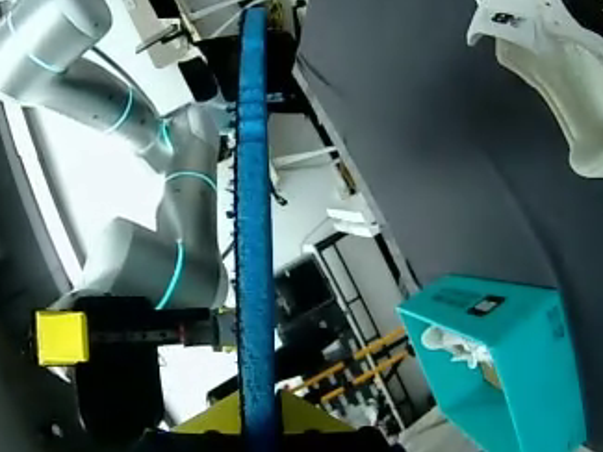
whether the point at (370, 228) is farther from the viewer than the point at (446, 100)
(Y/N)
Answer:
Y
Who's farther from the camera here, the point at (516, 280) or the point at (26, 238)?
Answer:
The point at (26, 238)
Camera-to-point at (514, 267) range (millimeters)? Roughly is fine.
Answer:
552 mm
Depth estimate for the point at (338, 262), please. Use millimeters. Roughly is fine.
Answer:
3333 mm
How far does the camera sit from the point at (492, 104) (millimeters)? Roughly is fine.
Answer:
438 mm
